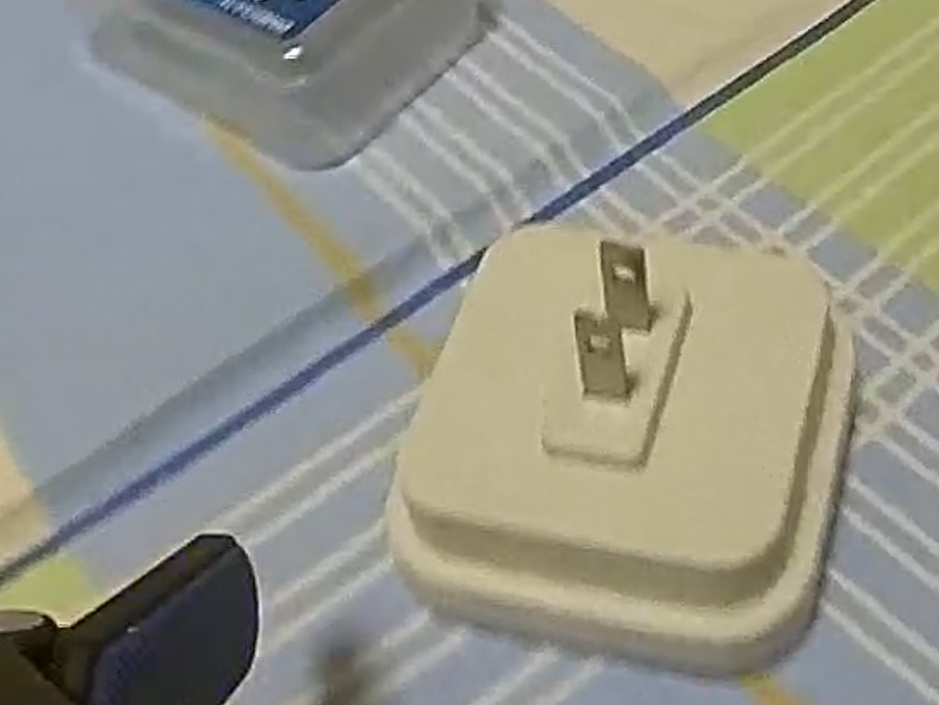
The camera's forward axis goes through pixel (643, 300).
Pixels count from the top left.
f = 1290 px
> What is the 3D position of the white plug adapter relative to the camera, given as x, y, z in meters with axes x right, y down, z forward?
(0.000, 0.027, 0.171)
